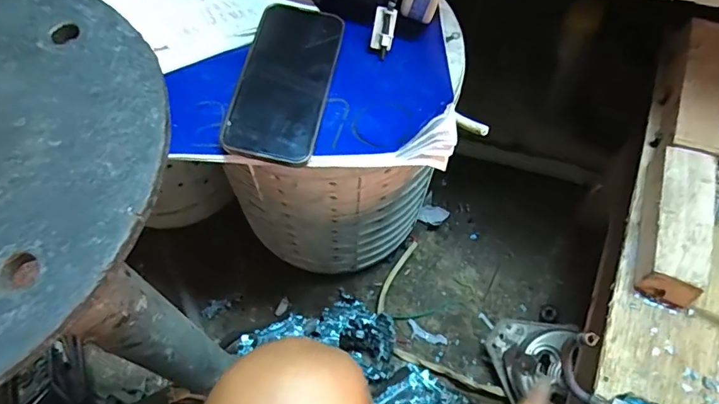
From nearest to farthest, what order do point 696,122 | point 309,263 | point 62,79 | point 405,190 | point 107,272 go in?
point 107,272 → point 62,79 → point 696,122 → point 405,190 → point 309,263

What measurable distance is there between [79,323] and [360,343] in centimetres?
44.6

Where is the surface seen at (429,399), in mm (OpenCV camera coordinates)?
(91, 259, 654)

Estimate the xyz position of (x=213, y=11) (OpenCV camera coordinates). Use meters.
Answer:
(-0.142, -0.185, 0.476)

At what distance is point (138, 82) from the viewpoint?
8.16 inches

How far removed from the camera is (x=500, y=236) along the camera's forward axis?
2.582ft

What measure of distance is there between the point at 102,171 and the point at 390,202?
39.5 centimetres

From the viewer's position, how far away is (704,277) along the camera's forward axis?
37.1cm

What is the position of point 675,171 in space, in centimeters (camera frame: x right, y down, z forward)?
(25.5, -2.5, 41.5)

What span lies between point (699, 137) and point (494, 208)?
1.357ft

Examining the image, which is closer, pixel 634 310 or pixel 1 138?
pixel 1 138

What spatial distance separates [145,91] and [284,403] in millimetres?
182

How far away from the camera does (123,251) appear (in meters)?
0.174

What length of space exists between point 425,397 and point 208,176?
0.421m

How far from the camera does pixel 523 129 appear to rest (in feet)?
2.422

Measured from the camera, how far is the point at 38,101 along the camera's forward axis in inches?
7.70

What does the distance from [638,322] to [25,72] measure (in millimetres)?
430

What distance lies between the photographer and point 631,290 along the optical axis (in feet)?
1.330

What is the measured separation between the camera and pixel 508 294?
0.743 meters

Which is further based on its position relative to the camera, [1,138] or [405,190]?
[405,190]

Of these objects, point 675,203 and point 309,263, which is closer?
point 675,203

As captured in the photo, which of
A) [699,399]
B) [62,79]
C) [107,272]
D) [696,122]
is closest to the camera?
[107,272]

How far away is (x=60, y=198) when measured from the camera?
0.586ft
